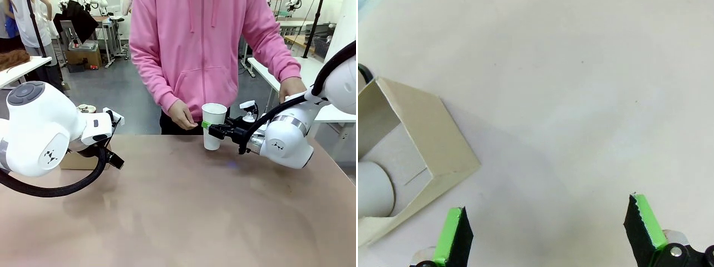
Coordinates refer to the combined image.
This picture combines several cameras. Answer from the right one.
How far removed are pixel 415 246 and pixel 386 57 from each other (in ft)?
0.683

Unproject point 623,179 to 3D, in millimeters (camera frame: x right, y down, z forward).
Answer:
(75, 40, 227)

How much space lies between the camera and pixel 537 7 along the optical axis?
0.821 ft

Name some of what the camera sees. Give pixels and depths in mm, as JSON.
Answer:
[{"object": "carrier", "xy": [430, 137], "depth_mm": 182}]

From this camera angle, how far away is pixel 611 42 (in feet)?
0.781

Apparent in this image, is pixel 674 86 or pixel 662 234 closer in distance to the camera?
pixel 662 234

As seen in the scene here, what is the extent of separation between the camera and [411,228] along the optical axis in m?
0.249

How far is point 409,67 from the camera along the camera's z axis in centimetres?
26.3

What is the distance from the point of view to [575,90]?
23.9 cm

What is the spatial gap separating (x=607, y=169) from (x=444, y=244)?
16.1cm

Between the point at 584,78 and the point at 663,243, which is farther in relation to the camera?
the point at 584,78

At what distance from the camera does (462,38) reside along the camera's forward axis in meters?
0.258

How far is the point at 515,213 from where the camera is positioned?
237mm

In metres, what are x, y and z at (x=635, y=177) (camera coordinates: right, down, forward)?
(0.087, 0.038, 0.226)

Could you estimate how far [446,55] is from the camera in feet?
0.849

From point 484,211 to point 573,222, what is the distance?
0.266 ft

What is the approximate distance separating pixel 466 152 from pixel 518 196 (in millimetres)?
60

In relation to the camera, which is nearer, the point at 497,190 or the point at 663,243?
the point at 663,243
